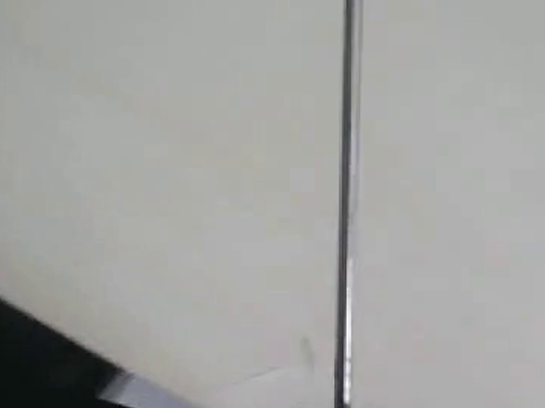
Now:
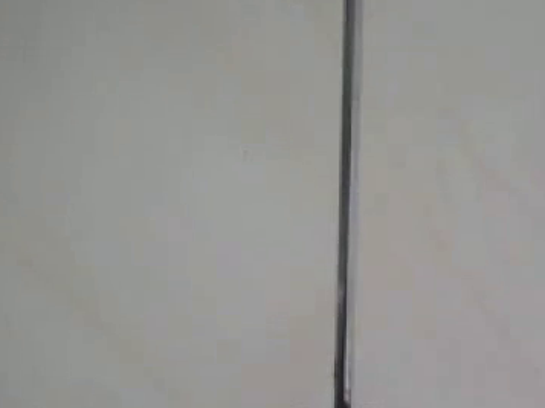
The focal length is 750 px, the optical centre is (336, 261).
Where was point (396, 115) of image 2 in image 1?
out of view
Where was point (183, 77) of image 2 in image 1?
out of view
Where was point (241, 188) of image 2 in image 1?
out of view
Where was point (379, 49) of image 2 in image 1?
out of view
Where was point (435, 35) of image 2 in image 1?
out of view
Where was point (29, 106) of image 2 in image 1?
out of view
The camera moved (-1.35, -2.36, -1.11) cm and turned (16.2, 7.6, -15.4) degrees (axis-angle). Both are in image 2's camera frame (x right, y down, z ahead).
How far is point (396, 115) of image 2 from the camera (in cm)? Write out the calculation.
In image 1: out of view, so can't triangulate
Depth by eye ≈ 24.9 cm
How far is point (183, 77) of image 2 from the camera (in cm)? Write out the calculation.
In image 1: out of view, so can't triangulate
Depth by eye ≈ 24.2 cm
